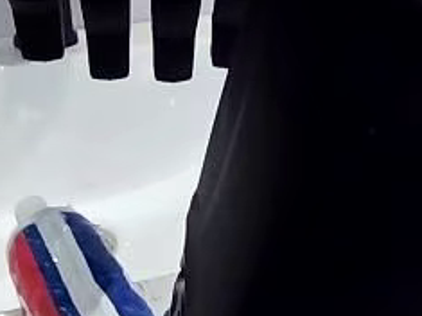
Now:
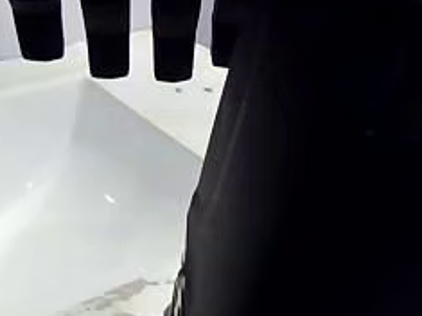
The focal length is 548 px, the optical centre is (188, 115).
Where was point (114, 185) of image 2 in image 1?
hidden
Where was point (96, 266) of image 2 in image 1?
hidden
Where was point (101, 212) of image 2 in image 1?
hidden
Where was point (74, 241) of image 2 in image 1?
hidden
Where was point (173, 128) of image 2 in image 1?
hidden
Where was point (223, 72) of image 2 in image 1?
out of view
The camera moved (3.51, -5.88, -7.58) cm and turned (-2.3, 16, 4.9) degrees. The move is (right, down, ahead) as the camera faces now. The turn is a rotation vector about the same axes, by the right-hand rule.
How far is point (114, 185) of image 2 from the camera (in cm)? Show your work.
In image 1: hidden, so can't triangulate
Estimated depth: about 53.9 cm
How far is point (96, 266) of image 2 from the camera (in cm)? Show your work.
In image 1: hidden, so can't triangulate
Estimated depth: about 50.6 cm
